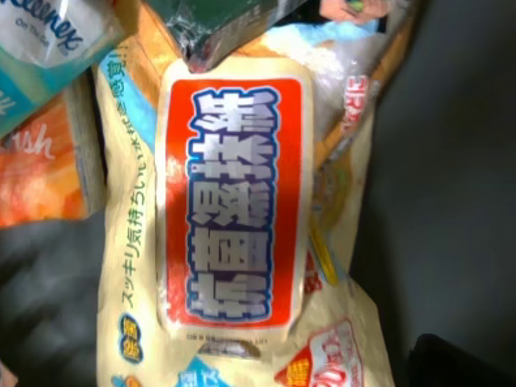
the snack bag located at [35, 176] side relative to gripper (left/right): left
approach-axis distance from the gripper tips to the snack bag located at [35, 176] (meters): 0.080
